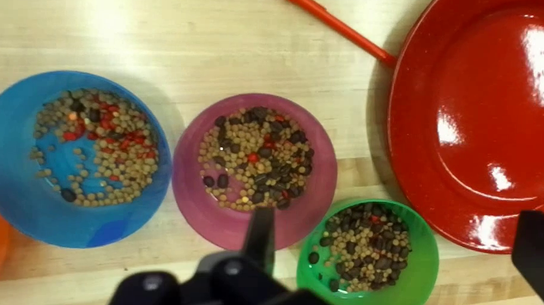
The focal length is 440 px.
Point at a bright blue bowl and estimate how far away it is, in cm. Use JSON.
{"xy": [6, 151], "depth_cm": 29.9}
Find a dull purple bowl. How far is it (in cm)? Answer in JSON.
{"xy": [324, 165], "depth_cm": 34.1}
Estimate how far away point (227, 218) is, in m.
0.350
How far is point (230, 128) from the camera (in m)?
0.337
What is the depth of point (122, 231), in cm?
31.2
